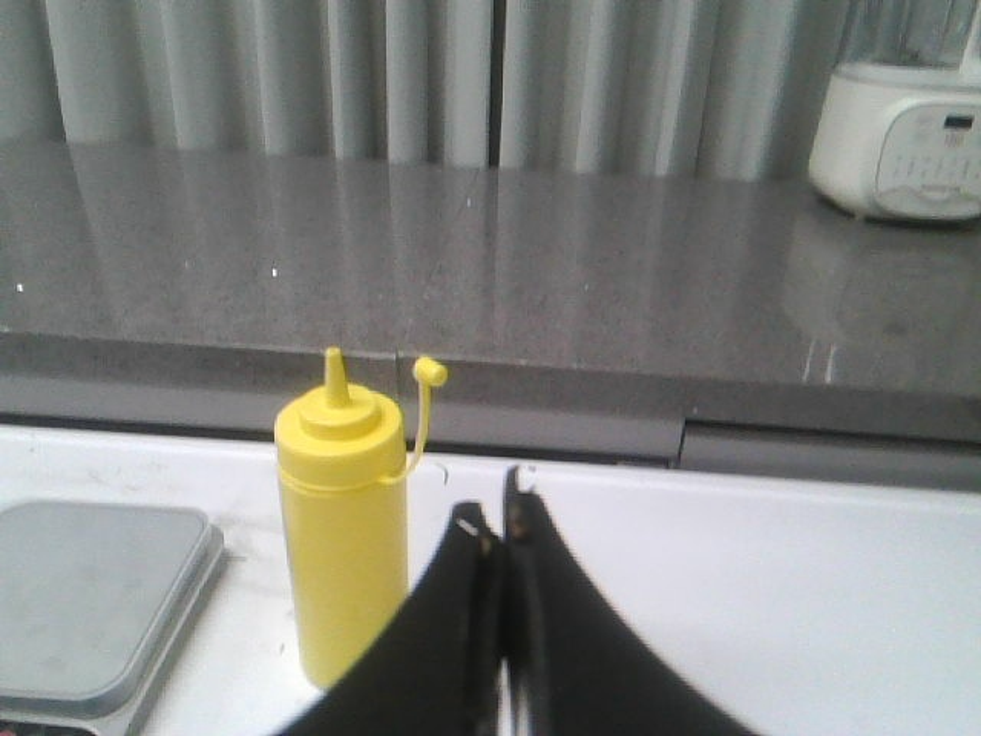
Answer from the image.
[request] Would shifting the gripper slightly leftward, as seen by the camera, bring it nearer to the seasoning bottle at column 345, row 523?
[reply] yes
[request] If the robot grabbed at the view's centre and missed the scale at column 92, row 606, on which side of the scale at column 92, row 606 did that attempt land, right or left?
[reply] right
